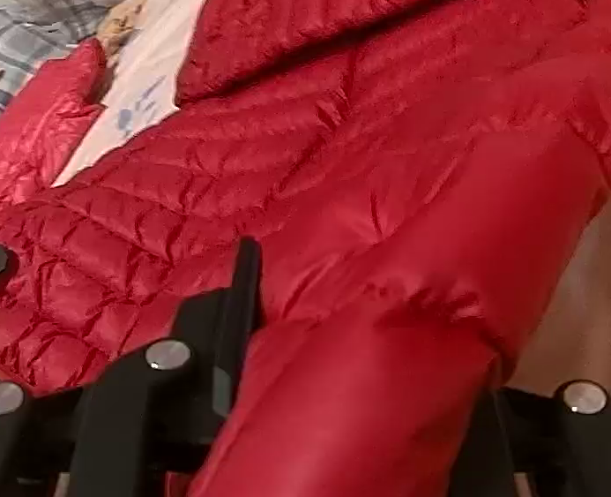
Question: Need to know if the spot at pixel x=78, y=30 is further from the camera than the spot at pixel x=9, y=185.
Answer: Yes.

Question: Need to know if the spot at pixel x=607, y=402 is further from the camera than the spot at pixel x=106, y=141.
Answer: No.

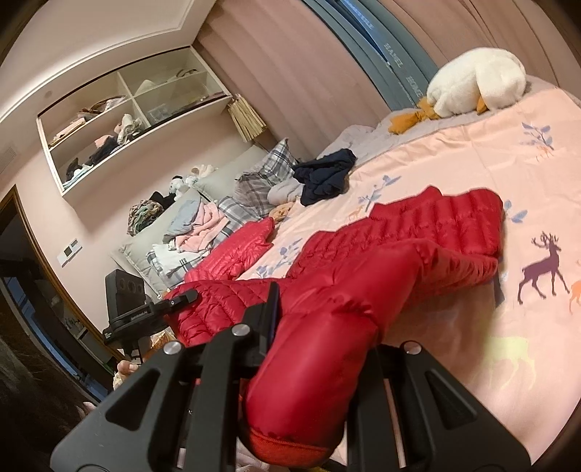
Question: Need to know if the spot at pixel x=335, y=165 is further from the camera than the spot at pixel x=298, y=206.
Answer: No.

Question: Need to know if the spot at pixel x=409, y=163 is further from the camera than the spot at pixel x=283, y=130.
Answer: No.

